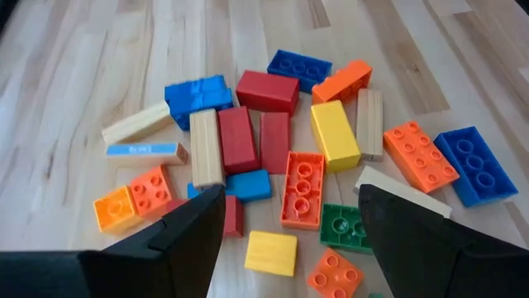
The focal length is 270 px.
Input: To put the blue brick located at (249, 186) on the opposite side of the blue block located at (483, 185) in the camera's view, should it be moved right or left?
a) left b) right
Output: b
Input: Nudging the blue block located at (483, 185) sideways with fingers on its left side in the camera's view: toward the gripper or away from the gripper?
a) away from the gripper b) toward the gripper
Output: a
